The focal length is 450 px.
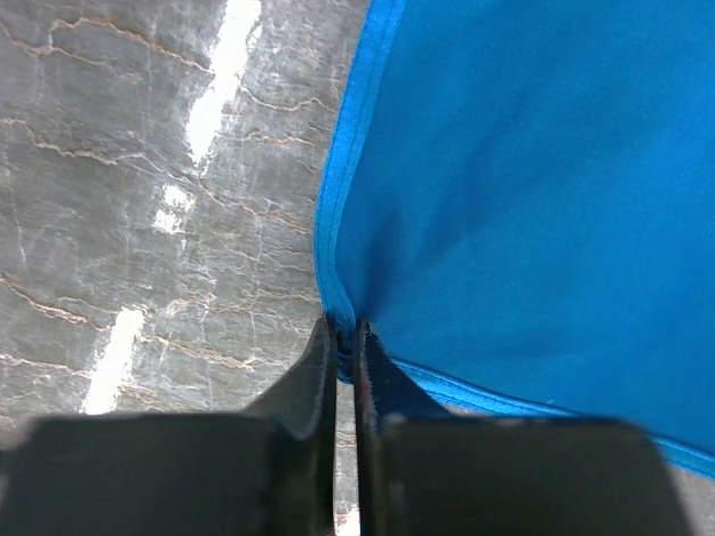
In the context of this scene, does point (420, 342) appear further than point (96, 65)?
Yes

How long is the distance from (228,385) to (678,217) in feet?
0.520

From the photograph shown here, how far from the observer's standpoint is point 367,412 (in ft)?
0.253

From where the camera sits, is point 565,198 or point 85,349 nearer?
point 565,198

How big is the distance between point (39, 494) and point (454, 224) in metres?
0.120

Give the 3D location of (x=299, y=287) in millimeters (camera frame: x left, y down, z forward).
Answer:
(19, 6, 147)

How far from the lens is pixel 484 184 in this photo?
131 millimetres

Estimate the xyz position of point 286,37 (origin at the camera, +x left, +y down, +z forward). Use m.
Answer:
(0.019, -0.060, 0.116)

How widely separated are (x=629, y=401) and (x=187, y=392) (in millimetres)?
162

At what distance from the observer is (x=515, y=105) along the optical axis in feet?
0.401

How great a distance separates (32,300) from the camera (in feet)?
0.485

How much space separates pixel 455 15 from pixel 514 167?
44 millimetres

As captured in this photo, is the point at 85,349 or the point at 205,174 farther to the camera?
the point at 85,349

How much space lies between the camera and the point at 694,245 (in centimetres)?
13.8

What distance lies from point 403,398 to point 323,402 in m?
0.015

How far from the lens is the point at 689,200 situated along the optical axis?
0.132 m

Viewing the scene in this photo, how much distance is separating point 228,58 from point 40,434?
10.9 centimetres

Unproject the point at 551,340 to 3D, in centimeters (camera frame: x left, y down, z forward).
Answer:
(-6.7, 2.5, 15.3)

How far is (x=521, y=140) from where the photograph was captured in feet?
0.414

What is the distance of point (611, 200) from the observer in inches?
5.23

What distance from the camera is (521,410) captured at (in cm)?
16.3
